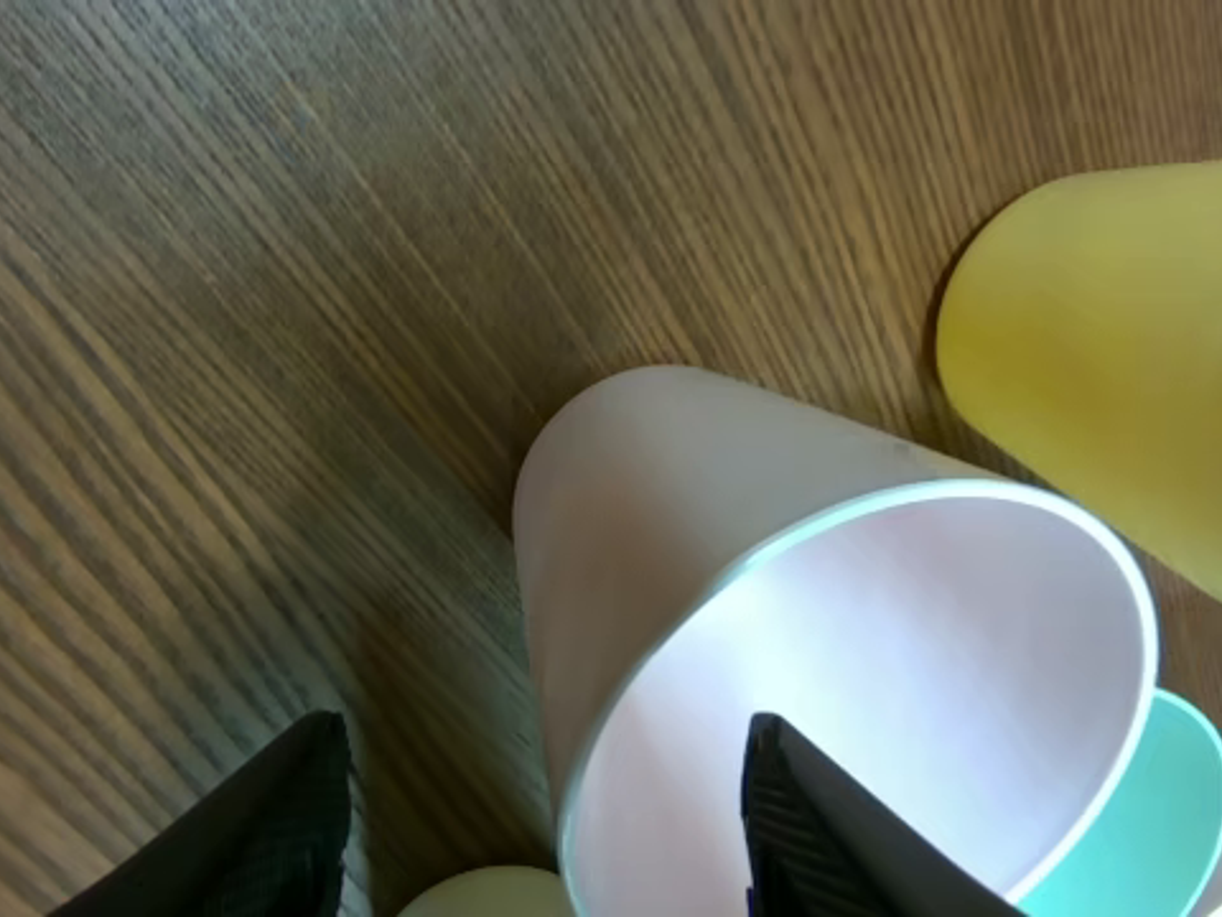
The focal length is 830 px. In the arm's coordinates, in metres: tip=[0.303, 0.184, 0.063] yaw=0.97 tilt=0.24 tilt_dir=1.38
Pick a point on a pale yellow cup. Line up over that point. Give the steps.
Pale yellow cup: at (1151, 332)
Where the gripper would land: (543, 753)
Gap right in the image ≈ 0.094 m
Gap up in the image ≈ 0.041 m
Image right, in the arm's axes = (cos(yaw), sin(yaw)) = (cos(0.97), sin(0.97)) = (0.565, 0.825)
Image up, in the arm's axes = (-sin(yaw), cos(yaw)) = (-0.825, 0.565)
Move = gap right × image right + gap up × image up = 0.094 × (0.565, 0.825) + 0.041 × (-0.825, 0.565) = (0.019, 0.101) m
Goal = tip + move = (0.303, 0.184) + (0.019, 0.101) = (0.322, 0.285) m
Length of the move = √(0.019² + 0.101²) = 0.103 m
Lined up already (within 0.02 m)? 0.103 ≥ 0.02, so no
